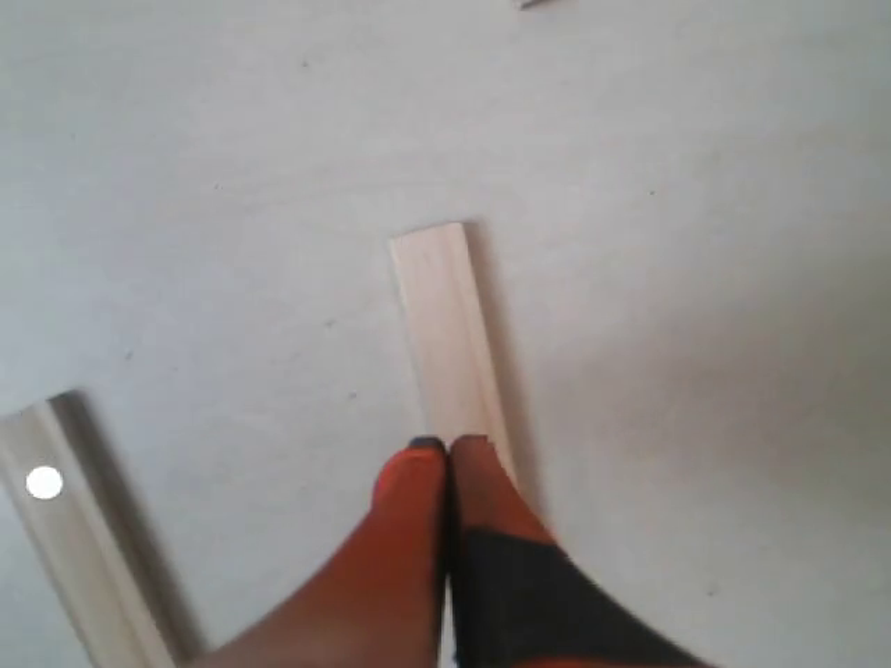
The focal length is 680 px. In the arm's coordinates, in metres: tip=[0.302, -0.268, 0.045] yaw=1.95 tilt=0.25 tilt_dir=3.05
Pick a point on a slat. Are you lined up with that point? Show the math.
Slat: pixel (440, 298)
Spot straight below the gripper: (427, 408)
Gap right in the image ~ 0.004 m
Gap up in the image ~ 0.026 m
Image right, in the arm's axes = (cos(yaw), sin(yaw)) = (cos(1.95), sin(1.95)) = (-0.370, 0.929)
Image up, in the arm's axes = (-sin(yaw), cos(yaw)) = (-0.929, -0.370)
Move = gap right * image right + gap up * image up = 0.004 * (-0.370, 0.929) + 0.026 * (-0.929, -0.370) = (-0.026, -0.006) m
Target = tip + move = (0.302, -0.268) + (-0.026, -0.006) = (0.276, -0.274) m
Length of the move = sqrt((-0.026)**2 + (-0.006)**2) = 0.027 m
Lined up (within 0.02 m)? 0.027 >= 0.02, so no
